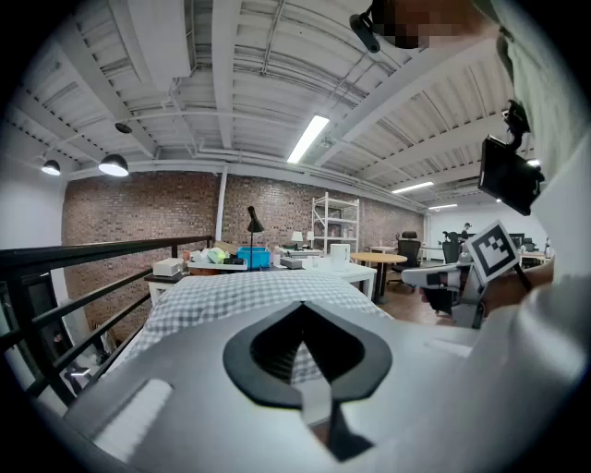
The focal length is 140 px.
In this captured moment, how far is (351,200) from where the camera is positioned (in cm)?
397.9

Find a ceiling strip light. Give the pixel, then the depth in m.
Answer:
[307,139], 1.716 m

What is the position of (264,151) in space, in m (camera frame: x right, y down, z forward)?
(-0.806, -1.895, 2.904)

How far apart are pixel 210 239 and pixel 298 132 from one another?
8.975 ft

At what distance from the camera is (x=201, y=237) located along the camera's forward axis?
2073 mm

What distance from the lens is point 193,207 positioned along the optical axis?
2.561 metres

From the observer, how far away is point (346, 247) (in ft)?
3.929

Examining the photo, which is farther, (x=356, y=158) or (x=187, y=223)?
(x=356, y=158)

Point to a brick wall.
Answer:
(138, 212)

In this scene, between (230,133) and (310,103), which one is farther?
(230,133)

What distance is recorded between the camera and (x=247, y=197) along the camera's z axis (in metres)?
2.971

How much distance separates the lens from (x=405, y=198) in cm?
424.8

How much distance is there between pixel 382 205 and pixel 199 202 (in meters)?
5.383

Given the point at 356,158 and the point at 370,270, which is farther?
the point at 356,158

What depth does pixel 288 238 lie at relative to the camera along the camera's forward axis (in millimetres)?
3278

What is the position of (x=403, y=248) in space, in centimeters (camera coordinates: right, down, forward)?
(237.3, 36.2, 277.9)

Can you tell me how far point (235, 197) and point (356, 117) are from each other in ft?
8.922

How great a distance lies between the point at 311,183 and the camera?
3.496 meters

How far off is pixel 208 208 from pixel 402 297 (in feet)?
13.729
